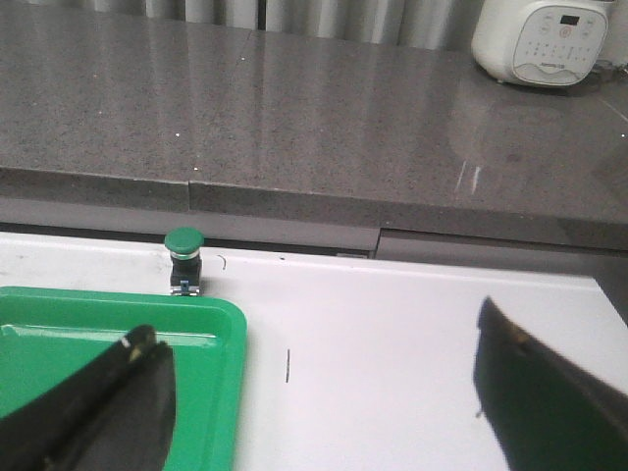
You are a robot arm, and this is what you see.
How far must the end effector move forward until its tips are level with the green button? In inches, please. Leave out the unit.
13.7

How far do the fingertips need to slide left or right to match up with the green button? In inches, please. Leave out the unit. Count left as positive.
+5.2

